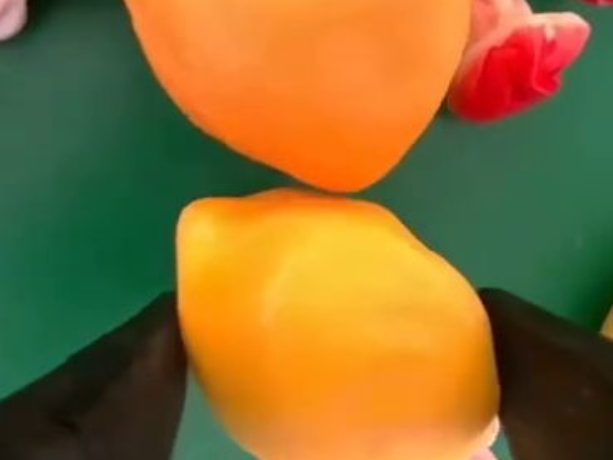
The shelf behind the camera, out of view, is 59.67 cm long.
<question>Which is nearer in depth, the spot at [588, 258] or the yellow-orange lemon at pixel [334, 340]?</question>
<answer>The yellow-orange lemon at pixel [334, 340]</answer>
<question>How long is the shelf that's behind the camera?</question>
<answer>The shelf is 59.67 cm long.</answer>
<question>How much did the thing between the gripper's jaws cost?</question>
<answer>I can't tell its price from a photo.</answer>
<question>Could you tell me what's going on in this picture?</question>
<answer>Two rounded orange and yellow-orange objects sit close together over a green surface, with the lower one between the dark jaws of a gripper. Near the top right there is something red and pink that looks soft and petal-like.</answer>
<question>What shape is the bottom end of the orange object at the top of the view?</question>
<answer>It tapers down to a blunt, rounded point.</answer>
